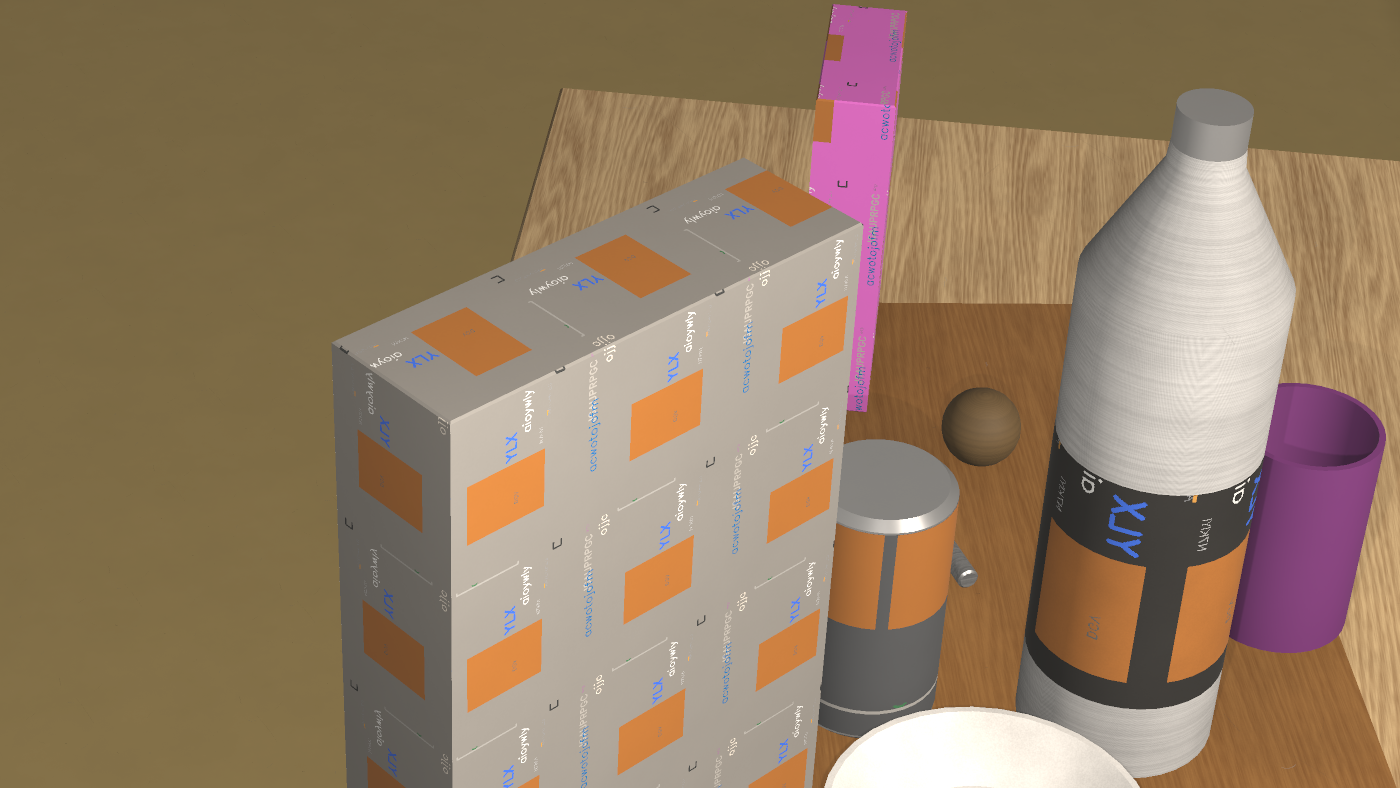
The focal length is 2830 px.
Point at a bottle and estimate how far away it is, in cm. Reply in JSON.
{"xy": [1158, 449], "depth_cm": 114.3}
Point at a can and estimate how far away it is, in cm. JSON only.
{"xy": [887, 585], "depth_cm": 120.2}
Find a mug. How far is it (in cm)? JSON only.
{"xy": [1308, 520], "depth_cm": 127.5}
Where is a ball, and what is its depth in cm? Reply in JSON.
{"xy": [981, 426], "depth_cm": 140.3}
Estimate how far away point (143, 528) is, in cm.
260.9
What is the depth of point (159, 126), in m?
3.22
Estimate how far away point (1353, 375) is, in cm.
151.3
